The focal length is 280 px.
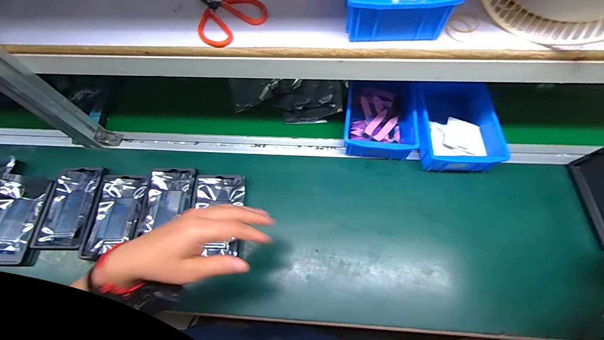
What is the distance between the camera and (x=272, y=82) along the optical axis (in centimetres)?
62.7

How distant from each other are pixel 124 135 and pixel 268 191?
1.115ft

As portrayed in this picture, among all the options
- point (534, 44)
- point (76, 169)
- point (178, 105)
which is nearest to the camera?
point (534, 44)

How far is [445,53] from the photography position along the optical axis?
1.226ft

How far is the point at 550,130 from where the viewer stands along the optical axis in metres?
0.687

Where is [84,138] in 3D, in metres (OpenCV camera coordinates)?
(-0.441, -0.064, 0.567)

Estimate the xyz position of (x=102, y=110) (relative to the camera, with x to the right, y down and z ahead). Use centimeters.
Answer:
(-43.8, -13.0, 61.3)

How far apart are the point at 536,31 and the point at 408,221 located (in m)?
0.332

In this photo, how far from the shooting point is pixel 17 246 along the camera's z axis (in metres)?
0.508

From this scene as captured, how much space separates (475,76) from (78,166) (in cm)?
74.2

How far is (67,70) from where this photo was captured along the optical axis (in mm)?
441

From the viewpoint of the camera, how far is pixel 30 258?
1.605 feet

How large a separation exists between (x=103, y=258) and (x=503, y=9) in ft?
1.902

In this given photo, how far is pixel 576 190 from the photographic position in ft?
1.685

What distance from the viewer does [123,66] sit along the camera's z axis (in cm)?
41.6

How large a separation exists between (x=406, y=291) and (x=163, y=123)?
23.31 inches

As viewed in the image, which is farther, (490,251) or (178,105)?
(178,105)

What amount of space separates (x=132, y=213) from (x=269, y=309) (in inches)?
12.09

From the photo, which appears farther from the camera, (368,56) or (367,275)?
(367,275)

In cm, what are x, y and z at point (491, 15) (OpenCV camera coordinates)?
(25.5, -20.8, 37.7)

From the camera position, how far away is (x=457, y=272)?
0.471 meters

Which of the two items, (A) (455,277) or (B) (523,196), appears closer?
(A) (455,277)

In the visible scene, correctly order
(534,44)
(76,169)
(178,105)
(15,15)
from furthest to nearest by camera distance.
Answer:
(178,105) > (76,169) > (15,15) > (534,44)
